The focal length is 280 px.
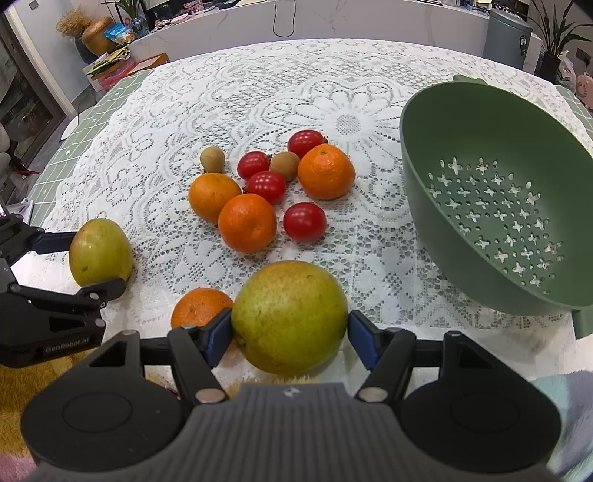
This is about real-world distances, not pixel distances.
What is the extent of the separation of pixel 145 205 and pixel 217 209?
0.12 meters

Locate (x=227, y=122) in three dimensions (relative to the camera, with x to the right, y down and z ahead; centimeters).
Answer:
(-8.1, -15.8, 31.2)

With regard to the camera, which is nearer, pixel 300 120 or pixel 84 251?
pixel 84 251

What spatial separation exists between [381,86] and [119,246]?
354 millimetres

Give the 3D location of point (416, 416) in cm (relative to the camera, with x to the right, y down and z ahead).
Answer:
(2.6, 3.5, 4.6)

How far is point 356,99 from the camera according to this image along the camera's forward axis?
11.74 inches

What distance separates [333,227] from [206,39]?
6.144 ft

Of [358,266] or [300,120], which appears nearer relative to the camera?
[358,266]

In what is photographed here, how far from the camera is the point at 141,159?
0.31 metres

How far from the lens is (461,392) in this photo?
50 mm

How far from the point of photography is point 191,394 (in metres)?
0.06

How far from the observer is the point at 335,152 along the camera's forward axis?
0.21 m

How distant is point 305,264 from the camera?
138 millimetres

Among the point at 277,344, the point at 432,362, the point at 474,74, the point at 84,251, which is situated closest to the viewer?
the point at 432,362

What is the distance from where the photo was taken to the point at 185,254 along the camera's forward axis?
0.23 metres

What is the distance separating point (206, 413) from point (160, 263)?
0.21 meters

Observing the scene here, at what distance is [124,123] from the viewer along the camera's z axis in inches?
15.07

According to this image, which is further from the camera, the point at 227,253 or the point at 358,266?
the point at 227,253

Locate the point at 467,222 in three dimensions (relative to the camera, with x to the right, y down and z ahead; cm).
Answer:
(14.6, -2.3, 19.9)

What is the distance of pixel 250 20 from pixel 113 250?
1720 mm

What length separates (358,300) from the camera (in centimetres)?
18.7

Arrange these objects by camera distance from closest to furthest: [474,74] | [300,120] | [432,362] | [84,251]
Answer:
[432,362] → [84,251] → [300,120] → [474,74]

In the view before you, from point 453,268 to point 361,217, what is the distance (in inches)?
3.81
